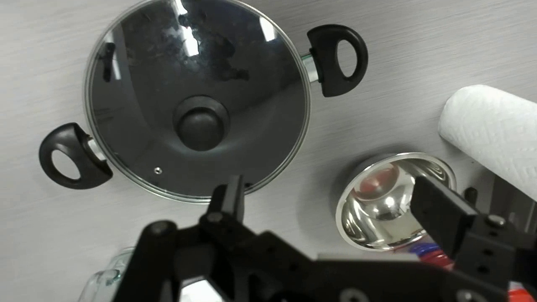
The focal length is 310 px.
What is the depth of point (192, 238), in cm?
11.1
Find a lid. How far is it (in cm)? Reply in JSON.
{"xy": [239, 123], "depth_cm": 36.1}
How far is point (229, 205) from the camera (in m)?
0.126
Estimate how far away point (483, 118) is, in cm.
38.0
